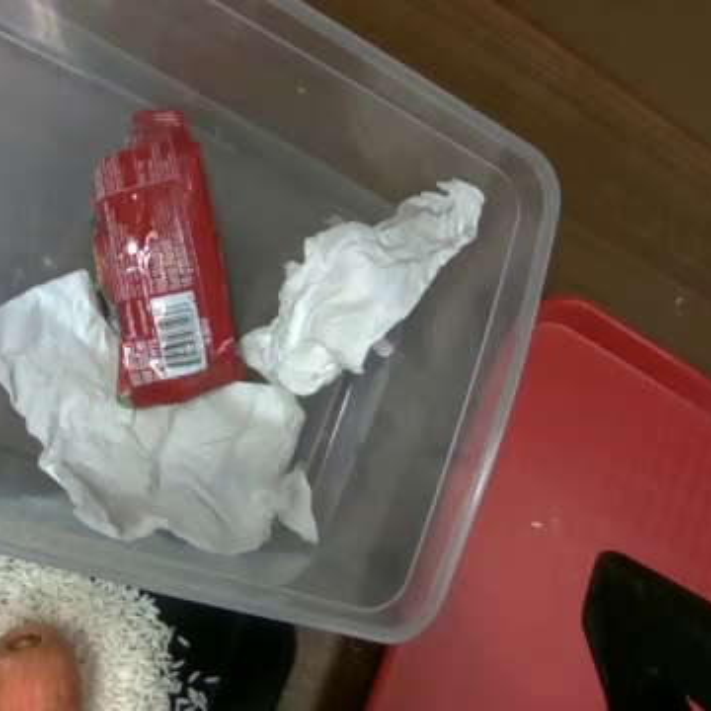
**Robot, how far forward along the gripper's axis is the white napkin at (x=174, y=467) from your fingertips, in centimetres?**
14.4

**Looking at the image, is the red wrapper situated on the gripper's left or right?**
left

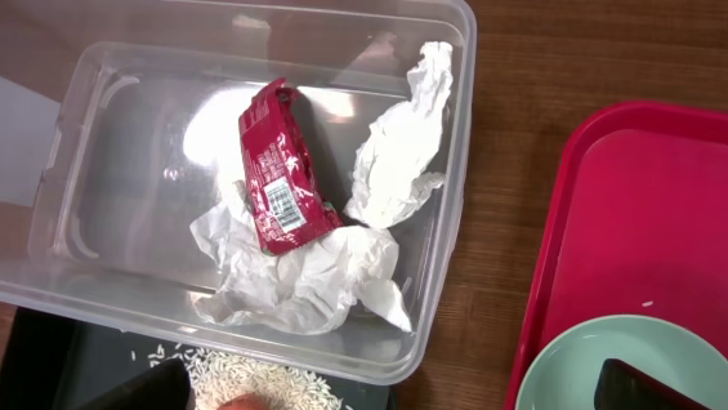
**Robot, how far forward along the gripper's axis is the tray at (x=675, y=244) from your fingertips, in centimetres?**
16.4

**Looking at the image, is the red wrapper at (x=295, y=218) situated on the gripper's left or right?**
left

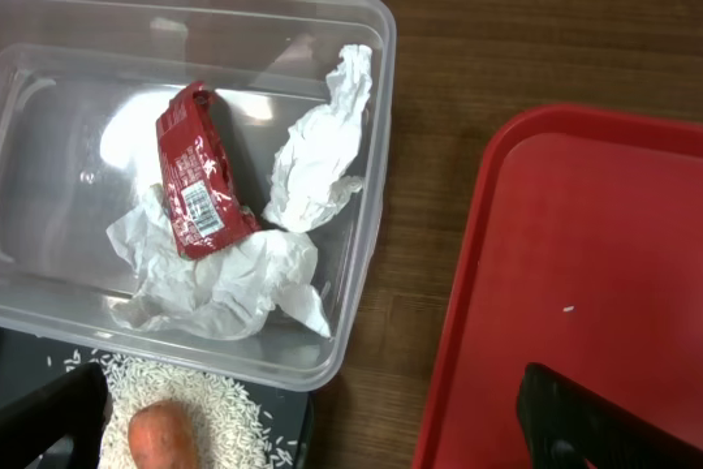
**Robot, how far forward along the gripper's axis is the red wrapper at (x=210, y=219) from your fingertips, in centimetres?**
17.0

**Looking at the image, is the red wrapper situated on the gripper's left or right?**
left

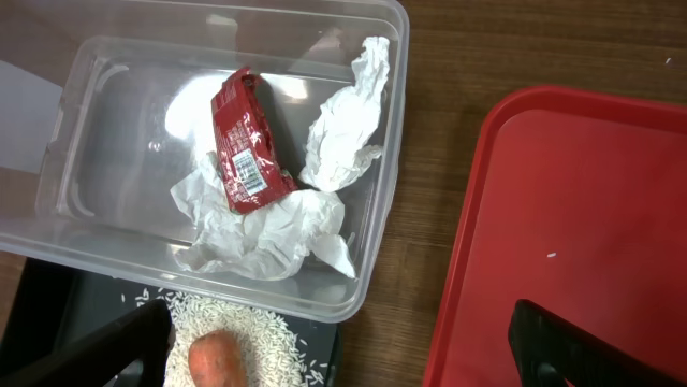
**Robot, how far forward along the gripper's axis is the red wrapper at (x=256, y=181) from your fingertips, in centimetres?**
17.0

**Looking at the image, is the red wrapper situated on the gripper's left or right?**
left

